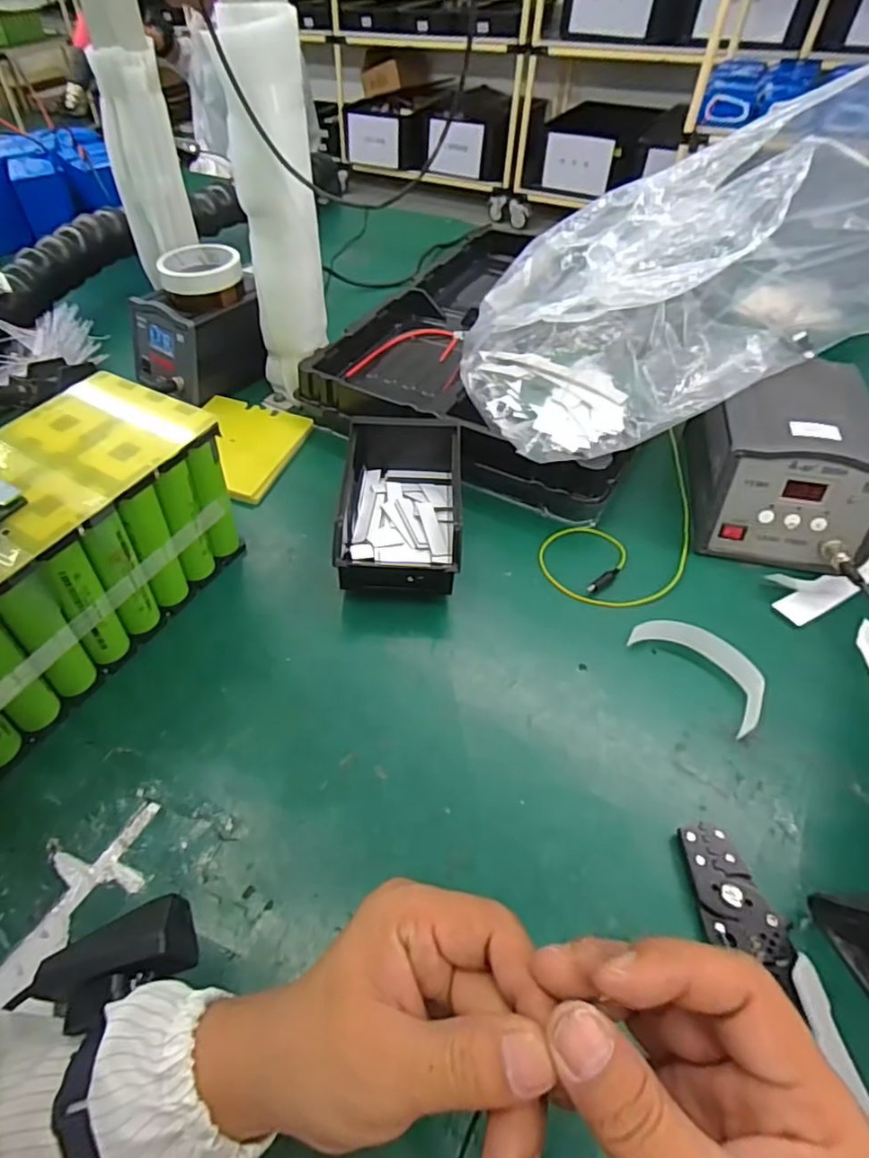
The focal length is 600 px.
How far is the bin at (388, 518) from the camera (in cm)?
56.1
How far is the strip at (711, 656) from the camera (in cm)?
45.8
